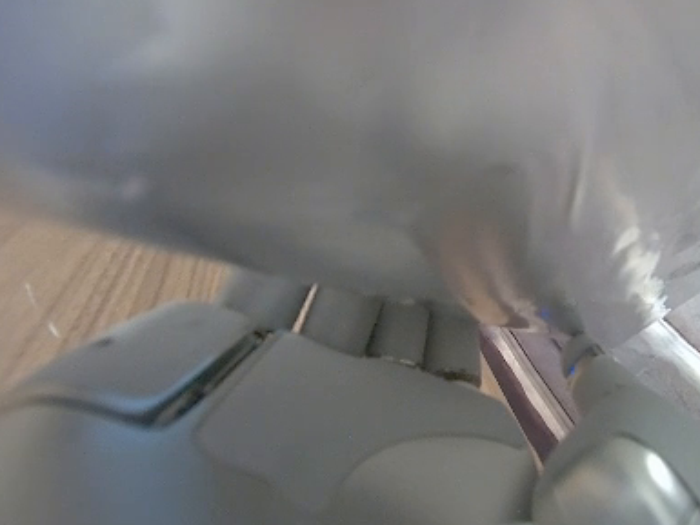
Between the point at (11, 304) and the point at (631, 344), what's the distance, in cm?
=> ~53.1 cm
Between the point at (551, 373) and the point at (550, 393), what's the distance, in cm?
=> ~2.6 cm
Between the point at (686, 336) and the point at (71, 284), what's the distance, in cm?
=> ~54.8 cm
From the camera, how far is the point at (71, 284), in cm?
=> ~19.4 cm
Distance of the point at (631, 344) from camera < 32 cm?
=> no
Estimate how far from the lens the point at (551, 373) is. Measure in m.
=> ~0.526 m
